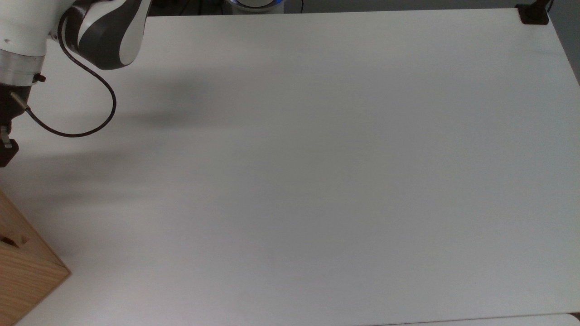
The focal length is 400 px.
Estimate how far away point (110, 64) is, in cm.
62.1
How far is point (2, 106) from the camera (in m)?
0.570
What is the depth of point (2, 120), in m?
0.579
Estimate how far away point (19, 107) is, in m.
0.590
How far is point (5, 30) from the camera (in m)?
0.521
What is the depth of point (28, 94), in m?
0.599
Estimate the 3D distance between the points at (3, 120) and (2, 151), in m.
0.046
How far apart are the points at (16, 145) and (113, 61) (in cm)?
18.5
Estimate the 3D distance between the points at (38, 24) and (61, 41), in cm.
7.9
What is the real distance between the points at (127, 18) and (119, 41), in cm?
3.7
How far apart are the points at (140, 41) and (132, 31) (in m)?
0.027
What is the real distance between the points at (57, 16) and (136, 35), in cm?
10.8
